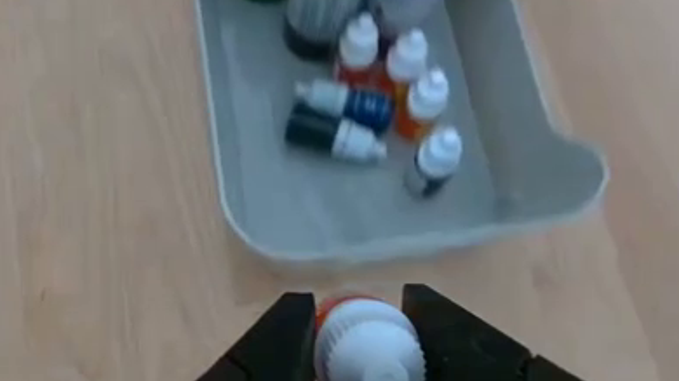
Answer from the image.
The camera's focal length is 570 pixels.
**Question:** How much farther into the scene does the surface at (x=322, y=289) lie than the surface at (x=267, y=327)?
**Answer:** 0.178 m

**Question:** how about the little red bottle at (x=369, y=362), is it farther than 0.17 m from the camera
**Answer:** no

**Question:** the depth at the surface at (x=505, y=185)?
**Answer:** 0.276 m

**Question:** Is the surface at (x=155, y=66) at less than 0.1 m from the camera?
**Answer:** no

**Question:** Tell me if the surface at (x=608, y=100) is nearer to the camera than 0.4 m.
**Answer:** yes

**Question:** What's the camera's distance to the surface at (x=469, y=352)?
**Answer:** 0.077 m

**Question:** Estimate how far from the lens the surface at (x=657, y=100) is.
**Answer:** 0.319 m

